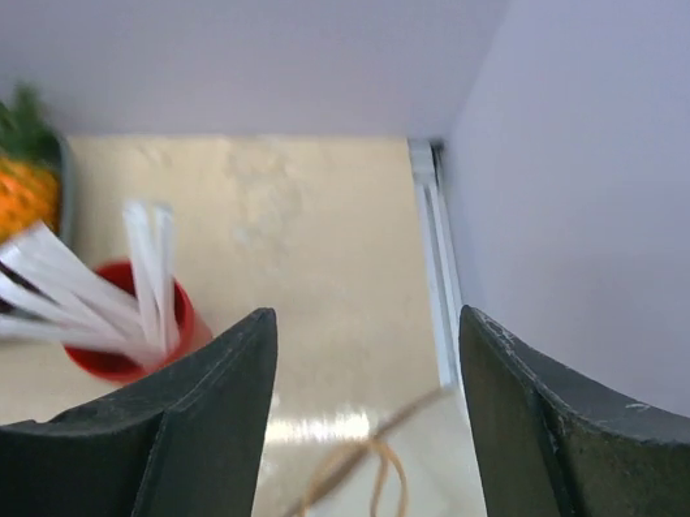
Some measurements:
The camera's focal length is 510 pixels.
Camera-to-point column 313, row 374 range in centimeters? 59.0 centimeters
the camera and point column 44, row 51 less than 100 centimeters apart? yes
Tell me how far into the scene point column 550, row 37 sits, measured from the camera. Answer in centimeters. 43.7 centimeters
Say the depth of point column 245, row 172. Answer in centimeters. 68.7 centimeters
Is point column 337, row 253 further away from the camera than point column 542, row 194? yes
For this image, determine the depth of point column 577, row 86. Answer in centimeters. 39.9 centimeters
